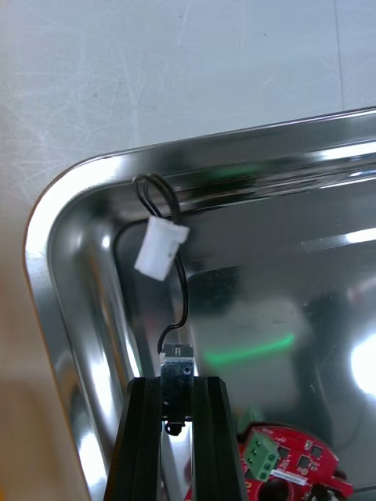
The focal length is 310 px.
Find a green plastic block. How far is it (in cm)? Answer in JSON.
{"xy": [260, 455], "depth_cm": 15.3}
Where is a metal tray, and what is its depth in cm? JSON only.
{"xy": [280, 256], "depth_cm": 15.0}
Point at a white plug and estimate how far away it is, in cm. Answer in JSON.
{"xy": [149, 260], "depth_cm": 14.6}
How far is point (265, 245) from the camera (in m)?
0.148
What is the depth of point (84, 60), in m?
0.133
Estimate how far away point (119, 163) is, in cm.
11.0
